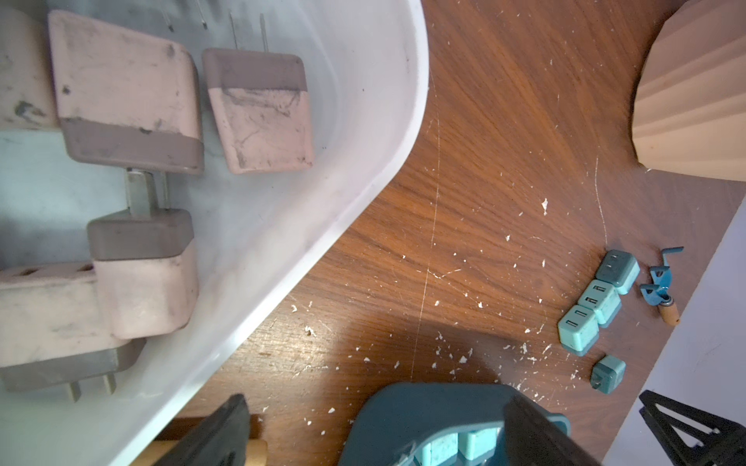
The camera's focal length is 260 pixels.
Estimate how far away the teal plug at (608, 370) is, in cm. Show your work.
True size ≈ 5.7 cm
Endpoints: (599, 390), (615, 357)
Size in pixels = √((615 − 599)² + (390 − 357)²) = 37 px
Depth = focal length × true size ÷ size in pixels = 260 × 5.7 ÷ 37 = 40.1 cm
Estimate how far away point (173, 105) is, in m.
0.101
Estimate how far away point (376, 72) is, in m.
0.125
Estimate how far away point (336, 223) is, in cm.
10.6
